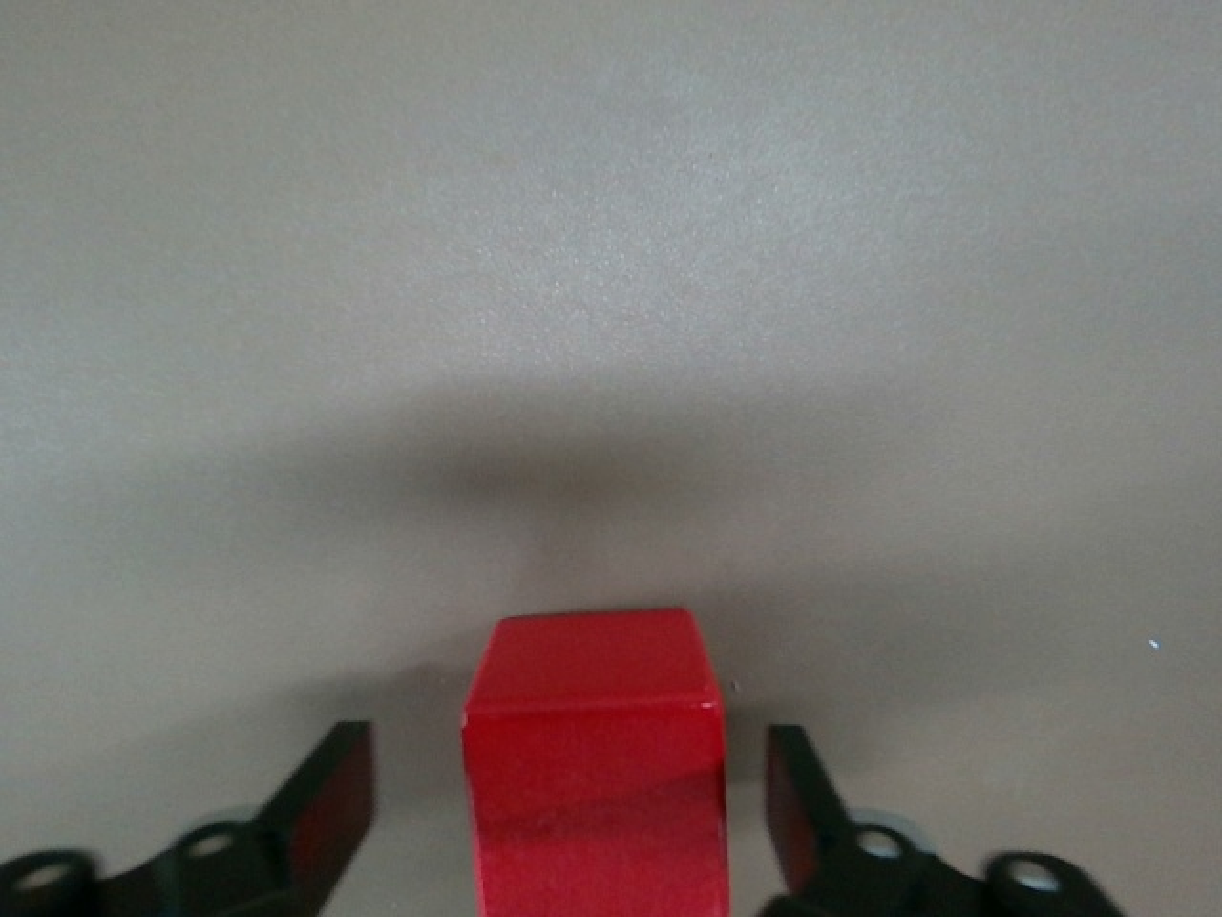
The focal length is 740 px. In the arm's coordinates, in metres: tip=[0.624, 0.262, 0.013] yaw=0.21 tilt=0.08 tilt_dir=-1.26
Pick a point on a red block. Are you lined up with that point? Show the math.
Red block: pixel (596, 755)
Where the gripper would land: (570, 746)
Offset right in the picture ≈ 0.007 m
Offset up in the picture ≈ 0.017 m
Picture right, in the arm's axes = (cos(yaw), sin(yaw)) = (cos(0.21), sin(0.21)) = (0.978, 0.208)
Picture up, in the arm's axes = (-sin(yaw), cos(yaw)) = (-0.208, 0.978)
Move = offset right × picture right + offset up × picture up = 0.007 × (0.978, 0.208) + 0.017 × (-0.208, 0.978) = (0.003, 0.018) m
Target = tip + move = (0.624, 0.262) + (0.003, 0.018) = (0.627, 0.280) m
Distance to move = √(0.003² + 0.018²) = 0.018 m
Lined up (within 0.02 m)? 0.018 < 0.02, so yes
